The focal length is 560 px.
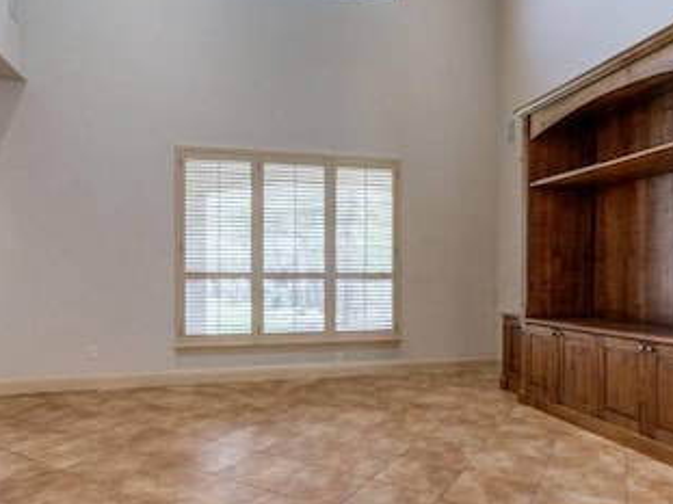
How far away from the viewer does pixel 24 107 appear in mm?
5487

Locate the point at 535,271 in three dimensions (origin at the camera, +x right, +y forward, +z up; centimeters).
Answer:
(179, 506, -19)

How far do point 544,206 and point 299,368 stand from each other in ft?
9.73

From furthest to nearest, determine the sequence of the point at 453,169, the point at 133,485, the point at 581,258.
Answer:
the point at 453,169 → the point at 581,258 → the point at 133,485

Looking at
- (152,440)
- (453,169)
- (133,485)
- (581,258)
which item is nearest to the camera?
(133,485)

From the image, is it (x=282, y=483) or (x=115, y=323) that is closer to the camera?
(x=282, y=483)

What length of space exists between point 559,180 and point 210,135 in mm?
3445

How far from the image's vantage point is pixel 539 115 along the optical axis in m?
5.00

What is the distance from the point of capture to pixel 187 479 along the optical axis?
316cm

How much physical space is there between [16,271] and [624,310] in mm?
5551

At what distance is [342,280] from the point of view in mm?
6233

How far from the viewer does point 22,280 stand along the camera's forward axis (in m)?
5.43

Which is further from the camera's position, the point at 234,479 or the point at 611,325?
the point at 611,325

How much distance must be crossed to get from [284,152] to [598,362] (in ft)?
12.2

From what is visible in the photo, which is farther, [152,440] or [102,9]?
[102,9]

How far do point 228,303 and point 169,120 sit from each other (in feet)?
6.48

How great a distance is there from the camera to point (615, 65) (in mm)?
4009

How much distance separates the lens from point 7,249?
5409 mm

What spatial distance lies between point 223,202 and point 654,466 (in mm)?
4431

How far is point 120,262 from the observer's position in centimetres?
566

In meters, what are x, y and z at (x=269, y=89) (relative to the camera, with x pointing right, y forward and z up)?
(-0.72, 6.15, 1.72)

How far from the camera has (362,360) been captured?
626 cm

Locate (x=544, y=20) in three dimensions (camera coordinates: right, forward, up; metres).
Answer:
(2.17, 6.05, 2.41)
